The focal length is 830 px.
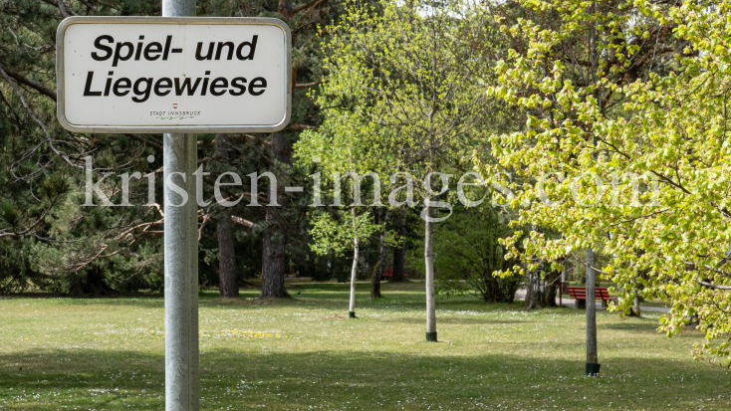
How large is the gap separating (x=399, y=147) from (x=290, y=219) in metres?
7.53

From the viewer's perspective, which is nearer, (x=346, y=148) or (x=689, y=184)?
(x=689, y=184)

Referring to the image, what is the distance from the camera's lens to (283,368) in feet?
44.1

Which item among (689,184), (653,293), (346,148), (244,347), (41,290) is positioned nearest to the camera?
(689,184)

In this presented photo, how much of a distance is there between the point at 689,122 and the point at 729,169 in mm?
1600

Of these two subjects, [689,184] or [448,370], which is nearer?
[689,184]

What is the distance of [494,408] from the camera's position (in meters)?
9.90

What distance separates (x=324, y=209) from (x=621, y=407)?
16328mm

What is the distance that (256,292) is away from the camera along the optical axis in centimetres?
3896

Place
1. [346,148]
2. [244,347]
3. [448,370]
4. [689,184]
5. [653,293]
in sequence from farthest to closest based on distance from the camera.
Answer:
[346,148] → [244,347] → [448,370] → [653,293] → [689,184]

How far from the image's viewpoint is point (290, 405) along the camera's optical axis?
10.1m

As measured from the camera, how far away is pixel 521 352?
15.6 meters

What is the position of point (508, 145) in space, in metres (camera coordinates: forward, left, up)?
(5.61, -0.97, 0.41)

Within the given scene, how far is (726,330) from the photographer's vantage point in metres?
5.44

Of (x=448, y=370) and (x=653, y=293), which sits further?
(x=448, y=370)

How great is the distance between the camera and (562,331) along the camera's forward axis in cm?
1998

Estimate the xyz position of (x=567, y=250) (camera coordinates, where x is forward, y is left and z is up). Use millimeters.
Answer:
(5147, -1256, -279)

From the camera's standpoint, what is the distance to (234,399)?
10368 millimetres

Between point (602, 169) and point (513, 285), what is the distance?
25.7 metres

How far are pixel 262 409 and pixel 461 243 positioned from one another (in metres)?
19.9

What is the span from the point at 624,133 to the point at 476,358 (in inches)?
407

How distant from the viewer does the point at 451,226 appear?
1177 inches

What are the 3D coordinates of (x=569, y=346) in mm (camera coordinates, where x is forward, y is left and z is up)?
(16733, -4115, -2855)
